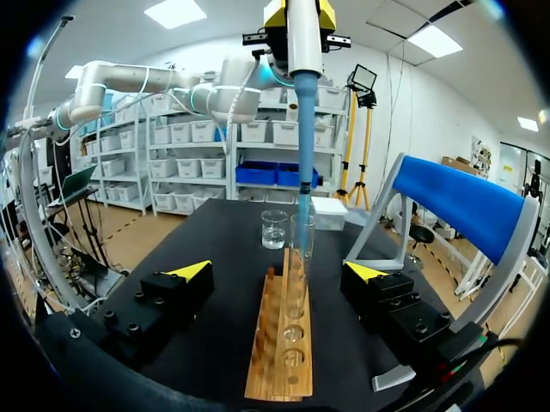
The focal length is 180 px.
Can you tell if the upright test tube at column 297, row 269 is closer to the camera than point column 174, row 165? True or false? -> true
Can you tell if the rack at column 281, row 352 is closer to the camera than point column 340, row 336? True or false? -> true
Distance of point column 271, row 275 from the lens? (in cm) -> about 27.8 cm
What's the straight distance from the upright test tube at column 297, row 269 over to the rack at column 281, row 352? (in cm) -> about 8.9 cm
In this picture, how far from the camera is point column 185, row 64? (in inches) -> about 73.8 in
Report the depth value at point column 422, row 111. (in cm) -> about 192.7 cm
